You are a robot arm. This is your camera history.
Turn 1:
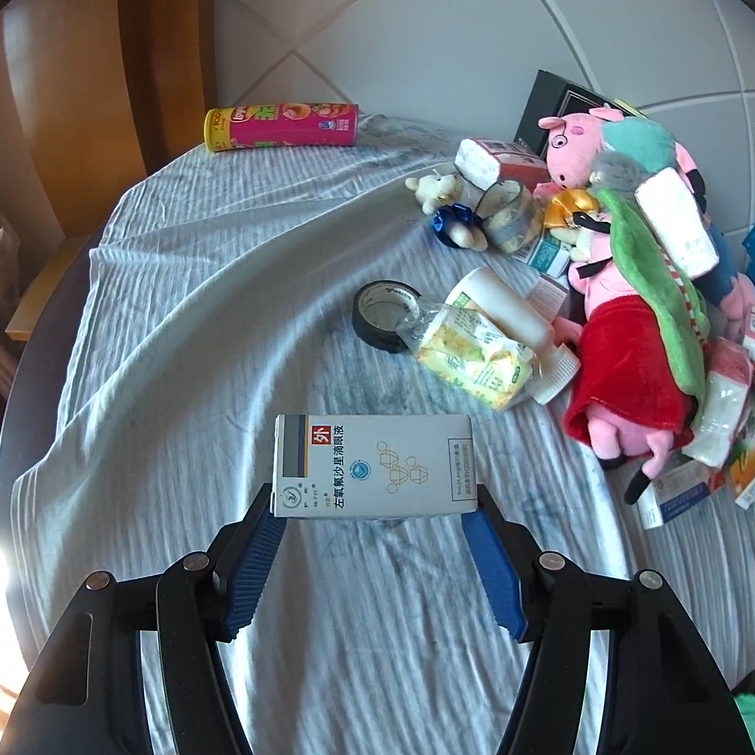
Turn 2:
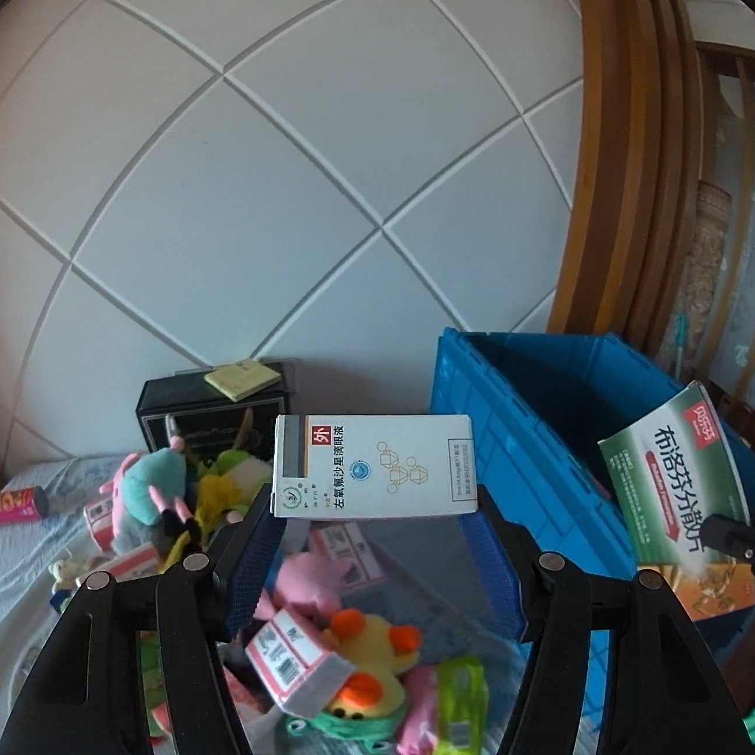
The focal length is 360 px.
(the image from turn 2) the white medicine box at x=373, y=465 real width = 3.0 centimeters
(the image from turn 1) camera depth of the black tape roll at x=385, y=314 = 26.5 centimeters
